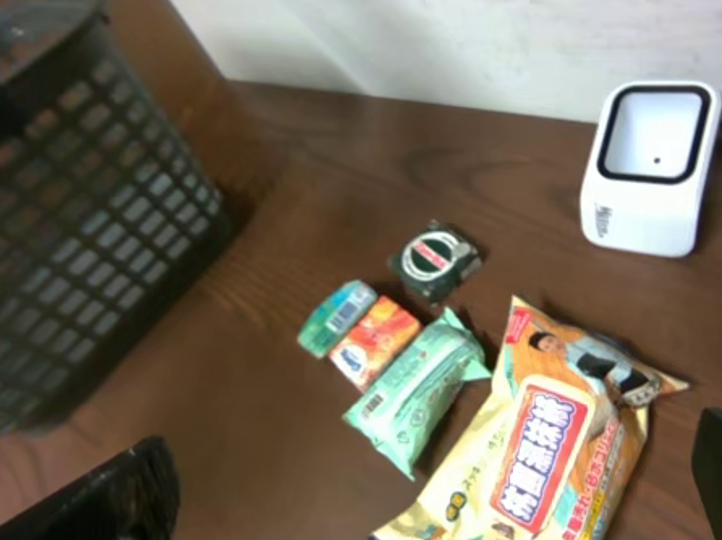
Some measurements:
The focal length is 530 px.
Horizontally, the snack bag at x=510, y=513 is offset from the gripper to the right.
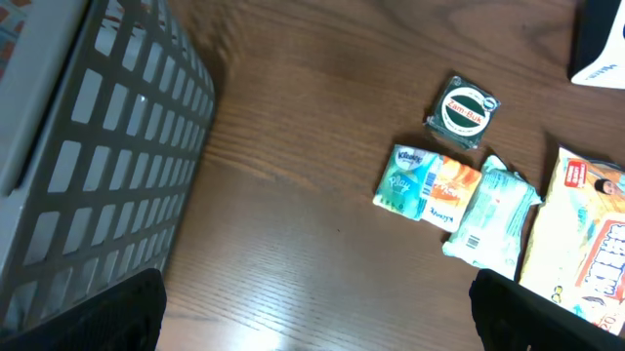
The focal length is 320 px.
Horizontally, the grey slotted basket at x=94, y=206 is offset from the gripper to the left.
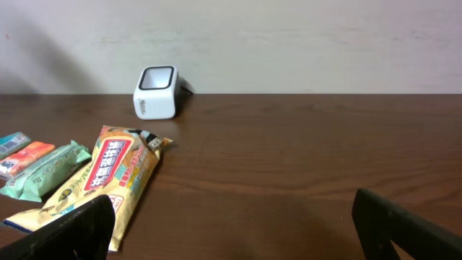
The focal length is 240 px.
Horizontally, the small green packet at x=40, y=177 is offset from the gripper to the left.
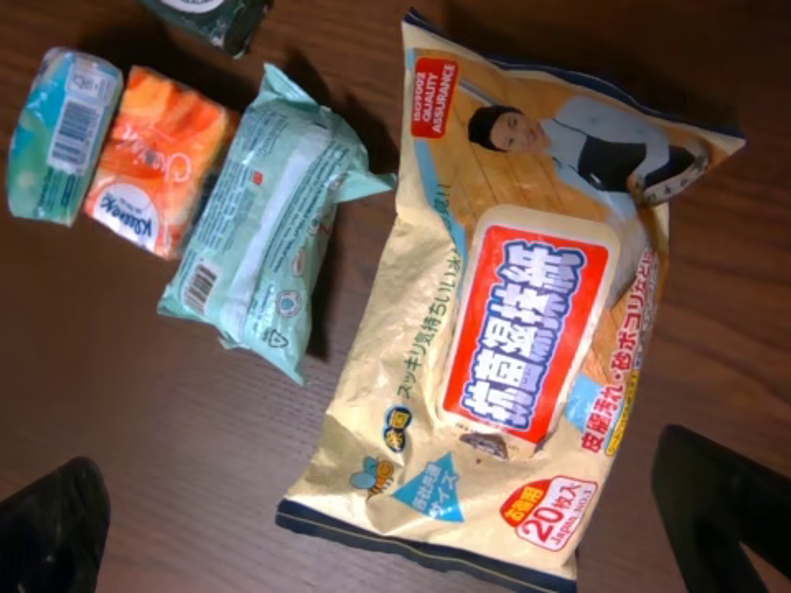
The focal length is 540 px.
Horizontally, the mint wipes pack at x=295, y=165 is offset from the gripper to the left.
